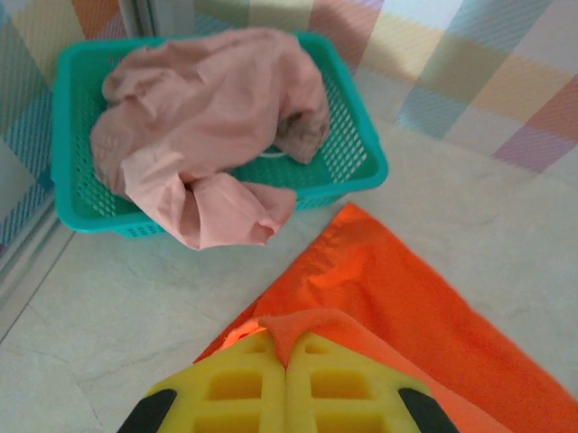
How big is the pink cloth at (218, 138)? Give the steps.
Physical span ≈ 28.7 cm
Edge pixels: (93, 148), (328, 131)
Span in pixels = sqrt((328 - 93)^2 + (148 - 131)^2) = 236 px
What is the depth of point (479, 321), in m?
0.432
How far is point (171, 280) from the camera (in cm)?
41.7
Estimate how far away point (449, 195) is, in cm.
53.8
